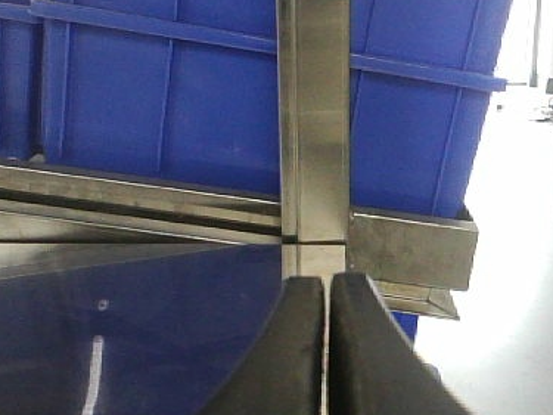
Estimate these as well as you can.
[request] Along the viewing direction, how far away is the spot at pixel <354, 45> in inches? Just the number.
[reply] 27.4
[request] Tell me if the spot at pixel <9, 341> is beyond 8 inches from the camera. Reply YES or NO.
[reply] YES
[request] How far is the spot at pixel <127, 257> located from the spot at pixel <5, 343> in inches? Just the number.
[reply] 6.0
